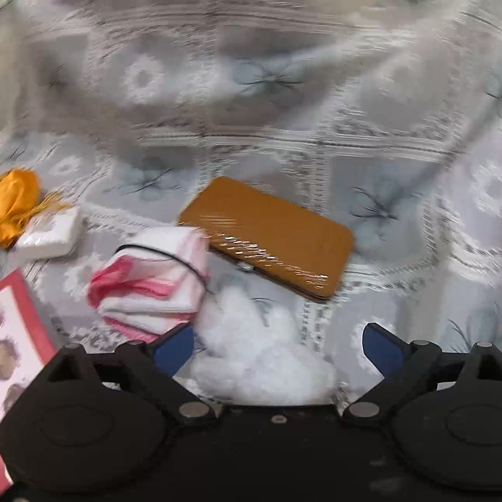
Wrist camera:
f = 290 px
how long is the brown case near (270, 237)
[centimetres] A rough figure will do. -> Approx. 15cm.
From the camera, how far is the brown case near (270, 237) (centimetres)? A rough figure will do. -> Approx. 24cm.
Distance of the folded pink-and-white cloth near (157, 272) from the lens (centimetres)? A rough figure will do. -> Approx. 17cm.
